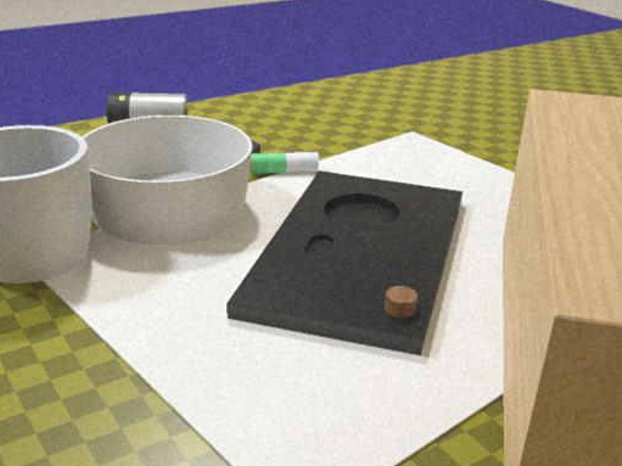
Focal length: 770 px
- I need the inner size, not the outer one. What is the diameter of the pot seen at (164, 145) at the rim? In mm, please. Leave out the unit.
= 109
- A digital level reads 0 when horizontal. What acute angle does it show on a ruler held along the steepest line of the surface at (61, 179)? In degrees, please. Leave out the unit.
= 90
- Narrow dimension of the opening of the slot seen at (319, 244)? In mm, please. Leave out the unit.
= 14
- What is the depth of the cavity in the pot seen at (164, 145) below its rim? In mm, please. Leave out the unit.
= 40
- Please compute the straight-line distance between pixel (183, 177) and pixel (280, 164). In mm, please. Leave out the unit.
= 72
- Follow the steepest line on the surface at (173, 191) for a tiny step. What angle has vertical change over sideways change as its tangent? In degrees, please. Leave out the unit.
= 86
